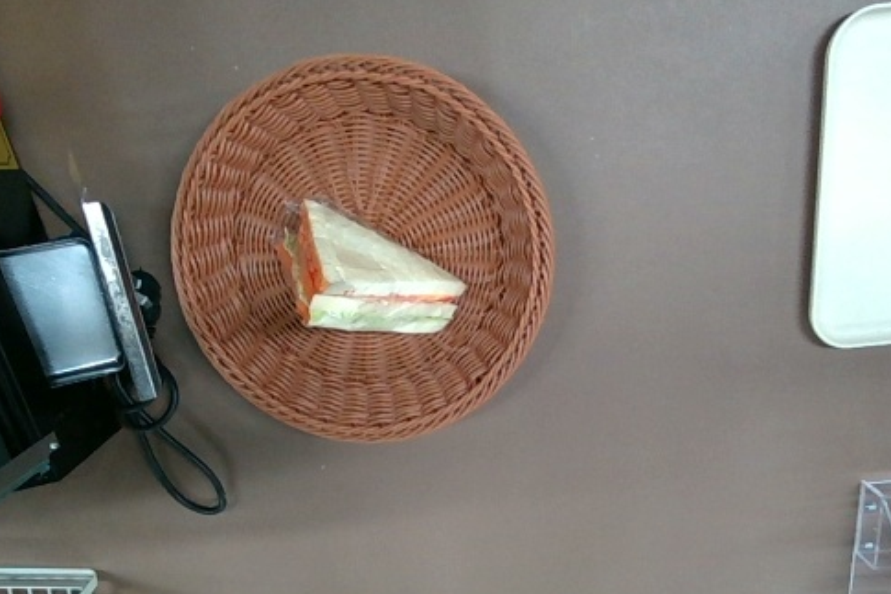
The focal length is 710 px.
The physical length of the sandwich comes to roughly 138mm.
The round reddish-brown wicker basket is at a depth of 561mm.
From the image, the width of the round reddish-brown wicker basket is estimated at 290mm.
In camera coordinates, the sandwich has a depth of 508mm.
